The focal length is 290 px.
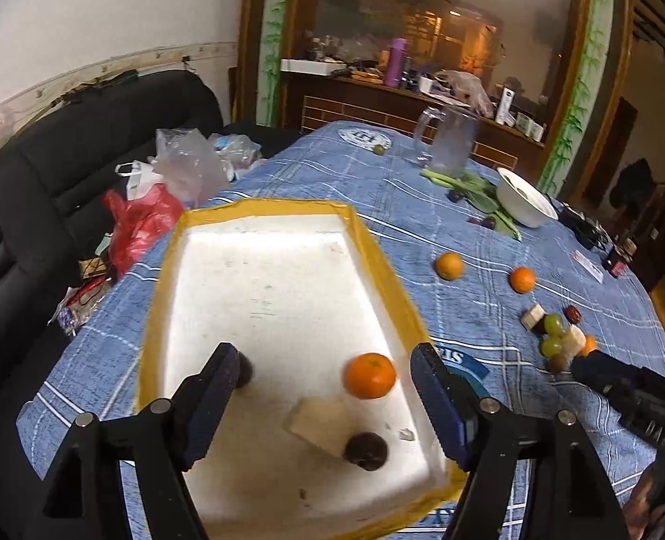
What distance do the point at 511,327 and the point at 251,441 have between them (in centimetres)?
27.7

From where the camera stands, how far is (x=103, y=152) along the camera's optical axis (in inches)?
24.73

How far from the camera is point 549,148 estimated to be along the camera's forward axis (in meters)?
0.897

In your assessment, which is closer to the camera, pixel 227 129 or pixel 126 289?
pixel 126 289

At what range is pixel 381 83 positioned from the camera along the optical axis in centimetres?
100.3

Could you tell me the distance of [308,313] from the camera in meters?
0.249

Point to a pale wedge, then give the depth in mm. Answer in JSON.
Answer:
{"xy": [322, 423], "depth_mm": 171}

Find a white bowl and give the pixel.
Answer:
(527, 197)

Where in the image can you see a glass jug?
(449,141)

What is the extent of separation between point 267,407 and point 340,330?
91 millimetres

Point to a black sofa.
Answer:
(20, 197)

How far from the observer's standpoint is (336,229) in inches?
12.78

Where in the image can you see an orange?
(589,344)

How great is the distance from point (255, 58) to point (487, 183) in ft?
4.357

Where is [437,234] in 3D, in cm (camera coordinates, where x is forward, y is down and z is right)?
(36.2, -4.7, 13.9)

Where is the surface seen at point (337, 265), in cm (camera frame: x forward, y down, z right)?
(29.9, -0.5, 0.5)

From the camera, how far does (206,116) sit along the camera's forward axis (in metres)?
1.031

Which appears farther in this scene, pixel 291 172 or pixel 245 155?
pixel 245 155

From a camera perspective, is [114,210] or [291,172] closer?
[291,172]

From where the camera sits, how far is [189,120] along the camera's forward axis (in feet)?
3.103

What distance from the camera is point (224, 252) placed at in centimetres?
28.0

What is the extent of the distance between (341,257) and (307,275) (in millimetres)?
49
